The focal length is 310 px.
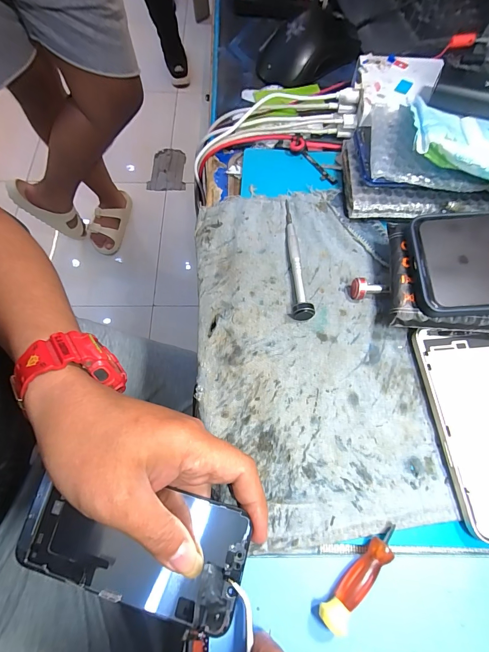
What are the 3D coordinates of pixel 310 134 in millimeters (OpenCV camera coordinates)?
(73, -200, 343)

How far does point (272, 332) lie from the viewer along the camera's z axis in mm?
244

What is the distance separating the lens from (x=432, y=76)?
1.063ft

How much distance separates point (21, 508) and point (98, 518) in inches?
12.46

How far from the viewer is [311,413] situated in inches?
8.50

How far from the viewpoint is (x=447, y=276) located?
220mm

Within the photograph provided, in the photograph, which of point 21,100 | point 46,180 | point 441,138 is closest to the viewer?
point 441,138

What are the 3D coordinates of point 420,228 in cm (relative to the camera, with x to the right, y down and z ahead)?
(13.5, -7.2, 23.5)

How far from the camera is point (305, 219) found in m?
0.29

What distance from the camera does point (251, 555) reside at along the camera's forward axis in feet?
0.58

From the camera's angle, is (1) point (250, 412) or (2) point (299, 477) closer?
(2) point (299, 477)

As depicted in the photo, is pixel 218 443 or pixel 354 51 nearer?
pixel 218 443

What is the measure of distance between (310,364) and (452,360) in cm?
10.4

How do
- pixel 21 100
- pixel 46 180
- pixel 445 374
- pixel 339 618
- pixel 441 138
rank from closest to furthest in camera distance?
pixel 339 618
pixel 445 374
pixel 441 138
pixel 21 100
pixel 46 180

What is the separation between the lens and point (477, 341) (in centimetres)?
22.6

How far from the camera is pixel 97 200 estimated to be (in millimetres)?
1321

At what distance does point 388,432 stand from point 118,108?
1.02 meters

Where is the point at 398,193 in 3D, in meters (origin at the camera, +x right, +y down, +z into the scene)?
(0.140, -0.117, 0.282)

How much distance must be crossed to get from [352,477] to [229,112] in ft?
1.21

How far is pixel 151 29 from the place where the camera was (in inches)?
68.04

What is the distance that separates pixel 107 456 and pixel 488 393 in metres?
0.25

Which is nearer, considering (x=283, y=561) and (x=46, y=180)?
(x=283, y=561)

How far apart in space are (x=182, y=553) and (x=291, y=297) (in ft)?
0.64
